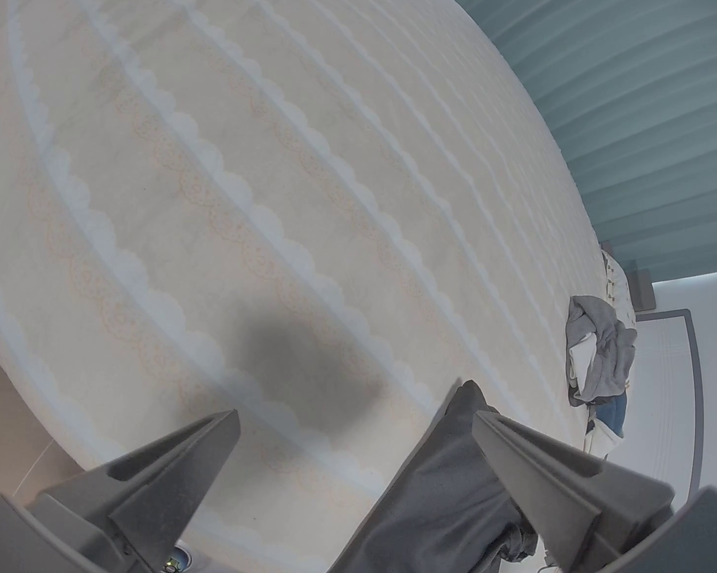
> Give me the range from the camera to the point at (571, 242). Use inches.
22.3 inches
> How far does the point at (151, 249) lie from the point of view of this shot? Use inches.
4.4 inches
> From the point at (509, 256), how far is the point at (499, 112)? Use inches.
14.4 inches
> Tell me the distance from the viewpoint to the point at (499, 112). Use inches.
17.3 inches
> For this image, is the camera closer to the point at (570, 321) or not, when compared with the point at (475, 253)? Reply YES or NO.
NO
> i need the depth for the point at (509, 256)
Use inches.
12.4 inches
